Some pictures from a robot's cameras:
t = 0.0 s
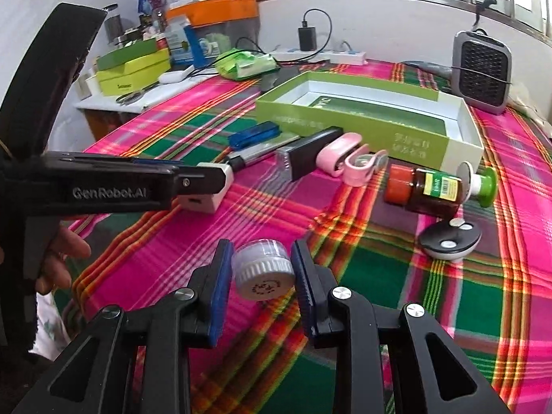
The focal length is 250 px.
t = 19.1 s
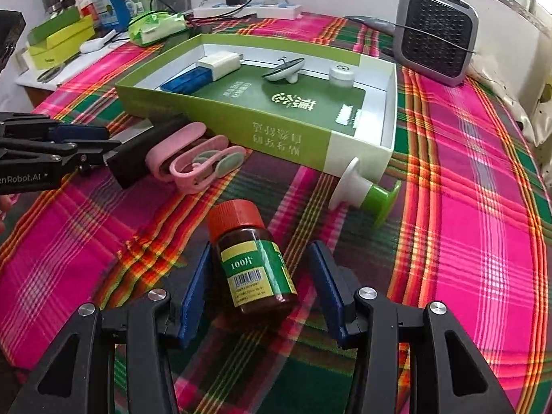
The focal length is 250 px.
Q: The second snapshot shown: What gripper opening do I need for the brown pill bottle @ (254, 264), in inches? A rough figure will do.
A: 1 inch
